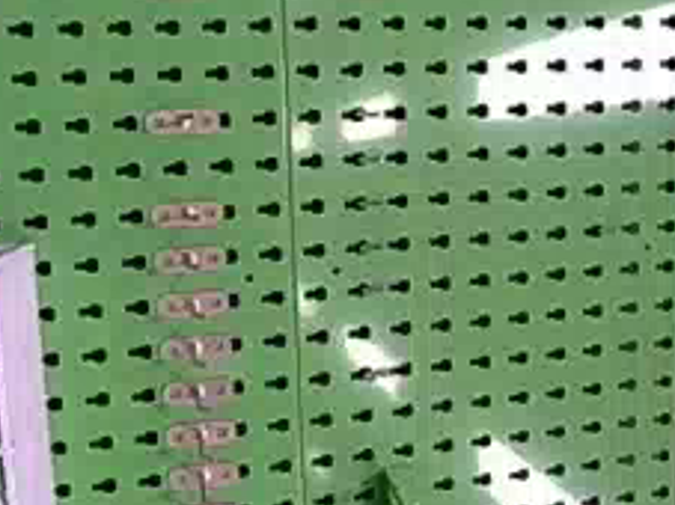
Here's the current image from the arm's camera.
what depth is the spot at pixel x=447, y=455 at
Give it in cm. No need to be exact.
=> 80 centimeters
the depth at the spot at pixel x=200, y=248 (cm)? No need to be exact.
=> 69 centimeters
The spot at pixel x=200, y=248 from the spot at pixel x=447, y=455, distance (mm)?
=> 392 millimeters
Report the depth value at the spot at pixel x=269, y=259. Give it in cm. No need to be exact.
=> 72 centimeters
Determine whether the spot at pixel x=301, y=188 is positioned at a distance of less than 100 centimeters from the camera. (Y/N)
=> Y
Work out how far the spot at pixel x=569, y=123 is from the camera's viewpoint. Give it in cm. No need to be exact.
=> 78 centimeters
